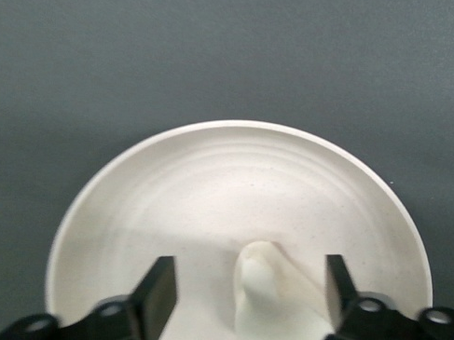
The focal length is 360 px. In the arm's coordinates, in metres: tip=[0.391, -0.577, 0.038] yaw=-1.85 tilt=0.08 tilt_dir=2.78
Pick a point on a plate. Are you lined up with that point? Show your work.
Plate: pixel (207, 175)
Spot straight below the gripper: (254, 261)
Offset right in the image ≈ -0.025 m
Offset up in the image ≈ 0.044 m
Image right, in the arm's axes = (cos(yaw), sin(yaw)) = (cos(-1.85), sin(-1.85)) = (-0.276, -0.961)
Image up, in the arm's axes = (-sin(yaw), cos(yaw)) = (0.961, -0.276)
Move = offset right × image right + offset up × image up = -0.025 × (-0.276, -0.961) + 0.044 × (0.961, -0.276) = (0.049, 0.012) m
New position = tip + move = (0.391, -0.577) + (0.049, 0.012) = (0.440, -0.565) m
Distance to move = √(0.049² + 0.012²) = 0.050 m
Lined up (within 0.02 m)? 0.050 ≥ 0.02, so no
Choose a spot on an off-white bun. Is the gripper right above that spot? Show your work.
Off-white bun: pixel (271, 300)
Spot straight below the gripper: (254, 261)
Offset right in the image ≈ 0.008 m
Offset up in the image ≈ -0.022 m
Image right, in the arm's axes = (cos(yaw), sin(yaw)) = (cos(-1.85), sin(-1.85)) = (-0.276, -0.961)
Image up, in the arm's axes = (-sin(yaw), cos(yaw)) = (0.961, -0.276)
Move = offset right × image right + offset up × image up = 0.008 × (-0.276, -0.961) + (-0.022) × (0.961, -0.276) = (-0.023, -0.002) m
New position = tip + move = (0.391, -0.577) + (-0.023, -0.002) = (0.368, -0.579) m
Distance to move = √((-0.023)² + (-0.002)²) = 0.023 m
Lined up (within 0.02 m)? 0.023 ≥ 0.02, so no
